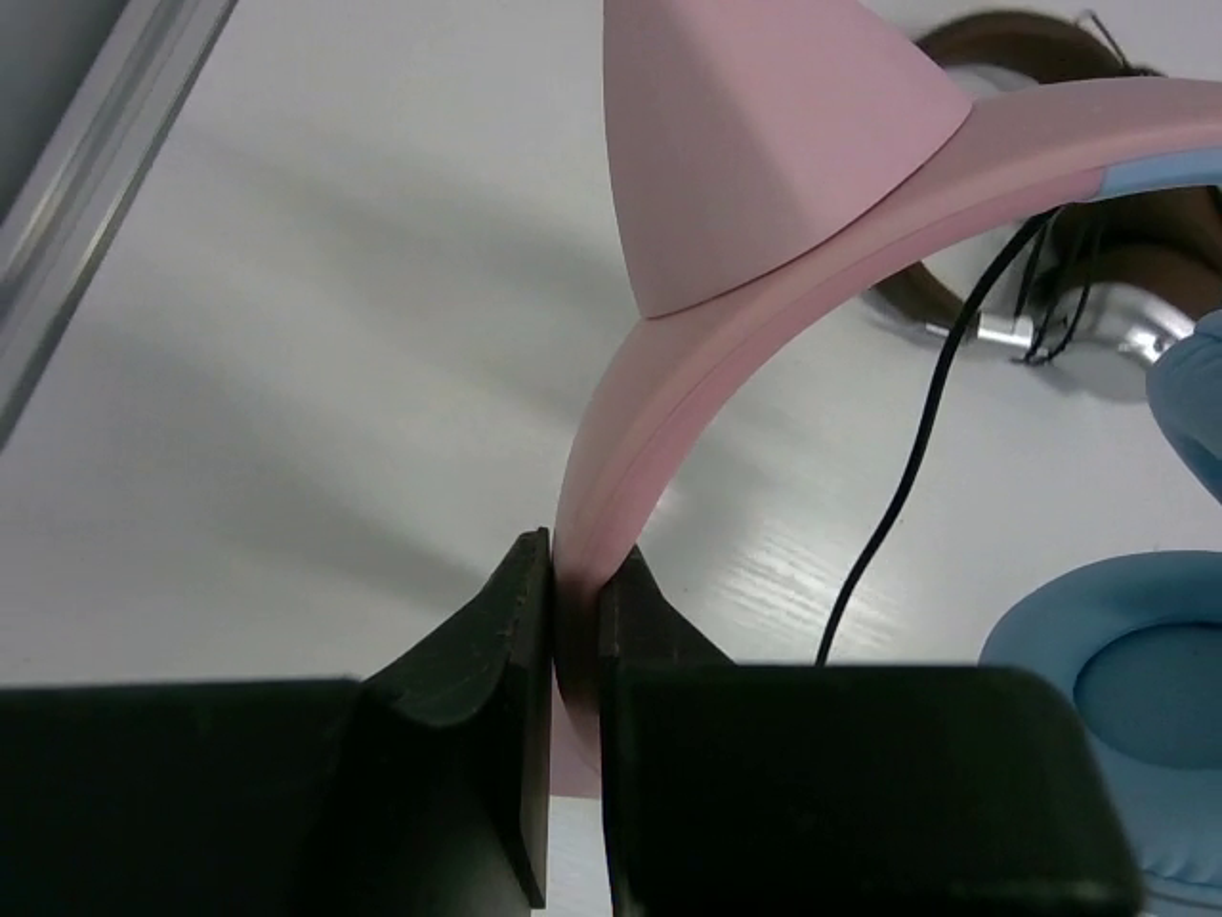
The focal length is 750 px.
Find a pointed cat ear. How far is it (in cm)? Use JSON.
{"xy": [770, 119], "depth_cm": 8.7}
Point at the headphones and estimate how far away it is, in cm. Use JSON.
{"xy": [795, 157], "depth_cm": 8.7}
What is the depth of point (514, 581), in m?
0.115
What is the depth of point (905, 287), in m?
0.331
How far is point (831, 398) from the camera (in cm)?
35.4
